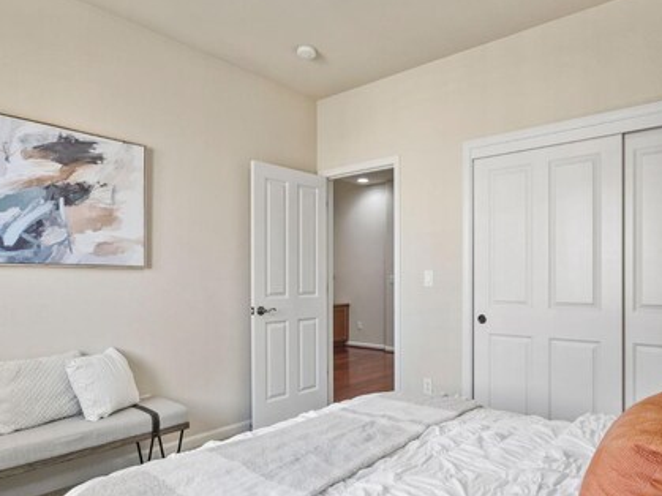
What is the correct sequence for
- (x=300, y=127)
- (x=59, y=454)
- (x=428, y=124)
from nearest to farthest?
1. (x=59, y=454)
2. (x=428, y=124)
3. (x=300, y=127)

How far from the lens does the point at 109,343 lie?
2.98m

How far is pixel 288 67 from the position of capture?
368 centimetres

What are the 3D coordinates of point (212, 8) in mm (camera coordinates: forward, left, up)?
(2962, 684, 1413)

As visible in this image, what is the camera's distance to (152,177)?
3.26 metres

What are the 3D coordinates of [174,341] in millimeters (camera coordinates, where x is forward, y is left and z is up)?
(3279, 1051, -652)

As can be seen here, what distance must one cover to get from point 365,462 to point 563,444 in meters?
0.68

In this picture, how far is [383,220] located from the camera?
7355mm

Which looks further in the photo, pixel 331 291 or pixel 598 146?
pixel 331 291

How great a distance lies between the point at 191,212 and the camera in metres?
3.44

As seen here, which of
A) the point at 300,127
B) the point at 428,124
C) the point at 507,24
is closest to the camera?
the point at 507,24

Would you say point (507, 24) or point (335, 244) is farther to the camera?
point (335, 244)

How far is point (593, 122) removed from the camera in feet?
8.77

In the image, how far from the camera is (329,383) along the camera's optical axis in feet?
13.3

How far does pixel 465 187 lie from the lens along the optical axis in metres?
3.24

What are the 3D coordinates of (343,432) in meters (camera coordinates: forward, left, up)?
(1.67, -0.05, -0.68)

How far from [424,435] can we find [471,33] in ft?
8.54

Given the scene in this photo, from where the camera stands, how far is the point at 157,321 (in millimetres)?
3210

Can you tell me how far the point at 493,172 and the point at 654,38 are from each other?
44.7 inches

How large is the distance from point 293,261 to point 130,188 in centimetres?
129

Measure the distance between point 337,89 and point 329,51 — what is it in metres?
0.66

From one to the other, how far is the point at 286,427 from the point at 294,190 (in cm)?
240
